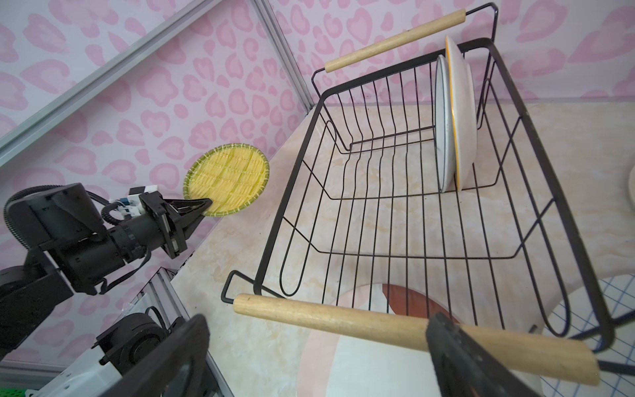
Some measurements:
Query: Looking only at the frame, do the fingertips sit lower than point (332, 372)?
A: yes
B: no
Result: B: no
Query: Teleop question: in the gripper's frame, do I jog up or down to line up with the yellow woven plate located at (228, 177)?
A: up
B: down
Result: B: down
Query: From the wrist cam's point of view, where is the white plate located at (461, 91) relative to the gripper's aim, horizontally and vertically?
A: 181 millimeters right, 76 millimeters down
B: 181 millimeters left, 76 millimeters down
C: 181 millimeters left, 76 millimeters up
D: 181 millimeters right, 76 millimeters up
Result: D: 181 millimeters right, 76 millimeters up
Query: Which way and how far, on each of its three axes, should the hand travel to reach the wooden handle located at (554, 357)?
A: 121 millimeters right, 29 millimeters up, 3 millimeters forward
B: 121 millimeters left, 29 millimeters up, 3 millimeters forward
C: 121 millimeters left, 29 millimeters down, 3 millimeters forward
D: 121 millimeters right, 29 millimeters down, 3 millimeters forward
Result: D: 121 millimeters right, 29 millimeters down, 3 millimeters forward
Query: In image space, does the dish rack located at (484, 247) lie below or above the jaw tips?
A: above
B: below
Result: A: above
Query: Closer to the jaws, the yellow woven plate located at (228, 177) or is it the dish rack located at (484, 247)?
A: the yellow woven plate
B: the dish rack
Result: B: the dish rack
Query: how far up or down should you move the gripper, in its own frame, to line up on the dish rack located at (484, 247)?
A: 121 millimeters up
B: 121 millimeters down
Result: B: 121 millimeters down
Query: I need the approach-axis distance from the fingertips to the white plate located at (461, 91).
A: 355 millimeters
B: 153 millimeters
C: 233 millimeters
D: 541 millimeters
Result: C: 233 millimeters
